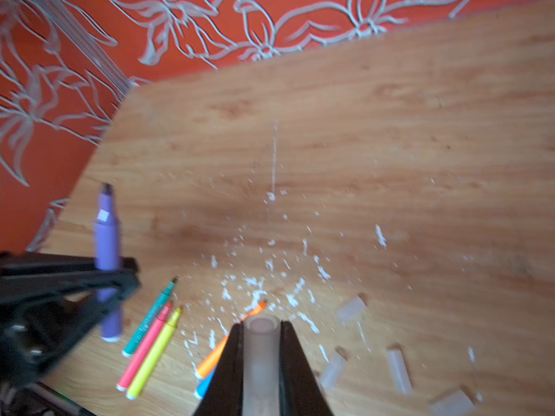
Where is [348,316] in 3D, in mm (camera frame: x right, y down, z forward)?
(85, 125, 298)

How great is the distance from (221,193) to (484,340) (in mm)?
395

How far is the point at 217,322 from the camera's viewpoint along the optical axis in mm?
337

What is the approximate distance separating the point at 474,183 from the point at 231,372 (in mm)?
378

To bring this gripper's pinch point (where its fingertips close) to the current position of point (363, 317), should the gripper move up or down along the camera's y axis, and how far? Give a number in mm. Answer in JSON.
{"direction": "down", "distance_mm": 75}

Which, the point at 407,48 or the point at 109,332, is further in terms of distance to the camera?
the point at 407,48

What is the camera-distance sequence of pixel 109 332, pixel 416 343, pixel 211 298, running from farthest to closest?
pixel 211 298 > pixel 416 343 > pixel 109 332

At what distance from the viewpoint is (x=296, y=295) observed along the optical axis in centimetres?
32.4

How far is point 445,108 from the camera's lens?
14.90 inches

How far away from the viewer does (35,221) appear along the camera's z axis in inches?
21.39

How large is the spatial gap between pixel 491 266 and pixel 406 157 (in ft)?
0.534

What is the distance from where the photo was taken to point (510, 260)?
11.02 inches

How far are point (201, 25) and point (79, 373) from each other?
0.715 metres

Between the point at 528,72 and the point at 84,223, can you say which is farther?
the point at 84,223

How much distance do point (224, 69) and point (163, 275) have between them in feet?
1.663

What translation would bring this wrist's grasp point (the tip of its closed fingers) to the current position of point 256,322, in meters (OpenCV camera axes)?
(-0.001, -0.007, -0.006)

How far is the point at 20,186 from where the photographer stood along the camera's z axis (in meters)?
0.514

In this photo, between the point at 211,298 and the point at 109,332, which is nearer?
the point at 109,332

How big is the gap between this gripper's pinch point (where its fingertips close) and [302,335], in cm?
23.5

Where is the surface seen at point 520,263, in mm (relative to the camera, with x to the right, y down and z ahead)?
(265, 57, 276)

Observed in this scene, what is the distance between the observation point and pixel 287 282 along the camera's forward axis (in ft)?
1.097

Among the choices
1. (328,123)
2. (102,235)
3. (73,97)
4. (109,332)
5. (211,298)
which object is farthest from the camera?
(73,97)

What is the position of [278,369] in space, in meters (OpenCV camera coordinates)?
(0.000, 0.053, 0.084)

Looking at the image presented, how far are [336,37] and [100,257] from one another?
0.611 meters

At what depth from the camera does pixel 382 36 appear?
48.8cm

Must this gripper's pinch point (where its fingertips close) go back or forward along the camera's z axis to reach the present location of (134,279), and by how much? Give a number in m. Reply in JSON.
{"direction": "forward", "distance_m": 0.074}

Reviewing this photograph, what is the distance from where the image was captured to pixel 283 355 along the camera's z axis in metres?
0.076
